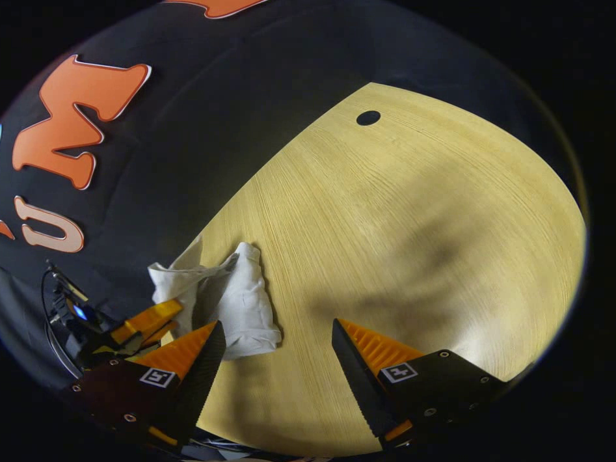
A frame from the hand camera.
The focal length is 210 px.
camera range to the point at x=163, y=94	24.1 cm.
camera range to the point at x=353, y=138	34.4 cm.
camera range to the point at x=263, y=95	35.4 cm.
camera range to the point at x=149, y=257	58.8 cm.
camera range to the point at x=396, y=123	29.3 cm.
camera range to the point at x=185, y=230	58.2 cm.
